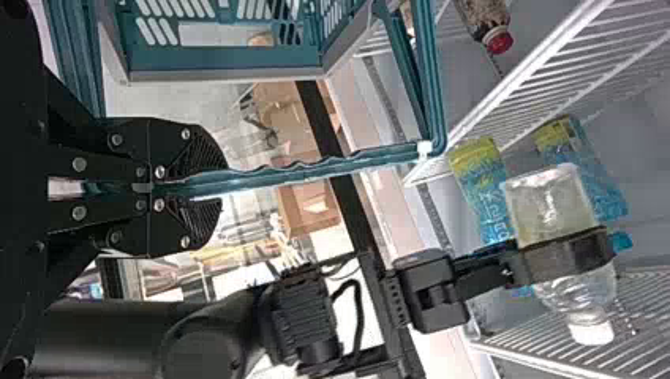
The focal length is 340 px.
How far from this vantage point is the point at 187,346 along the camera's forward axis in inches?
9.82

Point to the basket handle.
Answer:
(316, 168)

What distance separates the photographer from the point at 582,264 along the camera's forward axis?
0.25 metres
